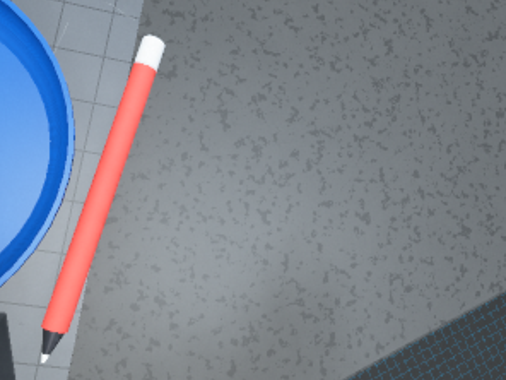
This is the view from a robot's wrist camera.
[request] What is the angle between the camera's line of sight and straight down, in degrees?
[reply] 14 degrees.
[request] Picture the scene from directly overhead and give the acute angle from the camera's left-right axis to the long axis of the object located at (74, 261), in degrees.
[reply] 74 degrees.
